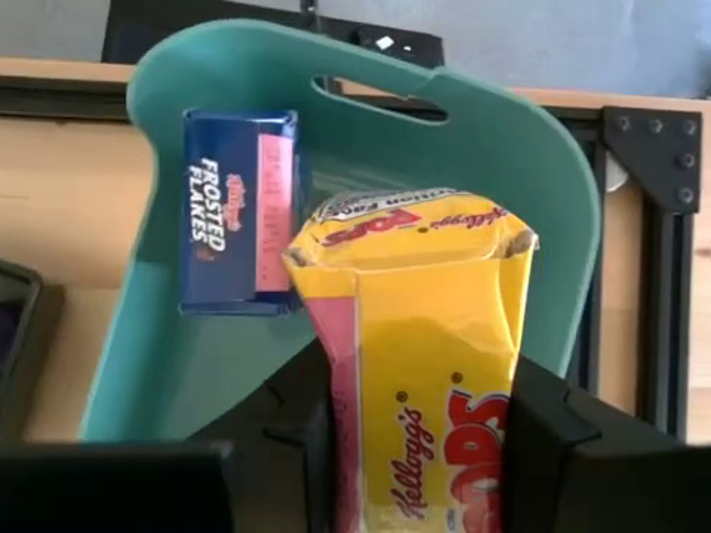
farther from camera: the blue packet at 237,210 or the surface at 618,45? The surface at 618,45.
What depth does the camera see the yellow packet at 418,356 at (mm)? Around 73 mm.
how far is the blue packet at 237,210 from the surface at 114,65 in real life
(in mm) Around 185 mm.
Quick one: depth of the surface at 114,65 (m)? Around 0.286 m.
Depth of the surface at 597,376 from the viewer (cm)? Around 29.0 cm.
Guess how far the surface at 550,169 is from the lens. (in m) Around 0.194 m.
